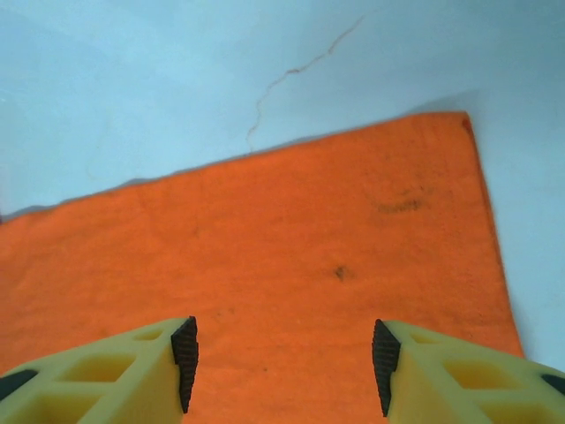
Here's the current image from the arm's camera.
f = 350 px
Report the depth value at the point at column 401, row 241.
about 7.0in
Which one is less deep in the scene, the point at column 185, row 286 or the point at column 445, row 260?
the point at column 445, row 260
Please tell me the depth of the point at column 145, row 172 as seen from the camera.
about 9.5in
What's the depth of the point at column 41, row 49 in this frame?
about 10.8in
What distance is the point at column 447, row 114 from the camera at?
about 6.6in
